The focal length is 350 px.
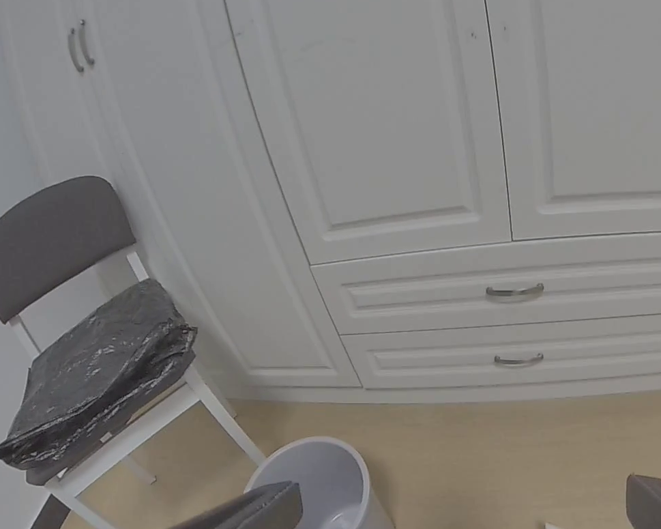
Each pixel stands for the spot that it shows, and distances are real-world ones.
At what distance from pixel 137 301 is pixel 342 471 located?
0.575m

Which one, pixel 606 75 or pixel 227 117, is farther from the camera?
pixel 227 117

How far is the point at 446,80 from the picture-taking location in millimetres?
480

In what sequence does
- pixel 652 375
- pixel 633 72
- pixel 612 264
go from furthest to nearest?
pixel 652 375 → pixel 612 264 → pixel 633 72

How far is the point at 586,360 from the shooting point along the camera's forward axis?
598 mm

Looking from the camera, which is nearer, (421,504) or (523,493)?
(523,493)

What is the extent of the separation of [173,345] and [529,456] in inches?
28.80

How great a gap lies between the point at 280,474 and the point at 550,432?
58.7 cm

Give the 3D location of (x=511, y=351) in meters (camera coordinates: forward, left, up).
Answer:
(0.663, -0.378, -0.184)

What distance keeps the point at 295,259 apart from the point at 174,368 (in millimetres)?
310

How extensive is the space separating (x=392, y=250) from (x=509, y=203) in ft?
0.755

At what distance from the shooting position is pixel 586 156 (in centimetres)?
43.7

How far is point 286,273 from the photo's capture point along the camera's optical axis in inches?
30.73

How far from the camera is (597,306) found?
532 mm

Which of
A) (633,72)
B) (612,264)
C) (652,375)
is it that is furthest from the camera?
(652,375)

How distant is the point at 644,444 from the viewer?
0.481 meters

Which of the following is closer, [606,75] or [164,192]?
[606,75]

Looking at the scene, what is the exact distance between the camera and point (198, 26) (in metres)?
0.586

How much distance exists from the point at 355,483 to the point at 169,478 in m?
0.684

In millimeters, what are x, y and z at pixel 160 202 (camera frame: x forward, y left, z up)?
(819, 392, 143)

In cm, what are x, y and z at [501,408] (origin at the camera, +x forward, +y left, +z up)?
(74.3, -40.3, -35.4)

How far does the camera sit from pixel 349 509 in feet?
2.145

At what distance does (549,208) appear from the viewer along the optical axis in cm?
50.0
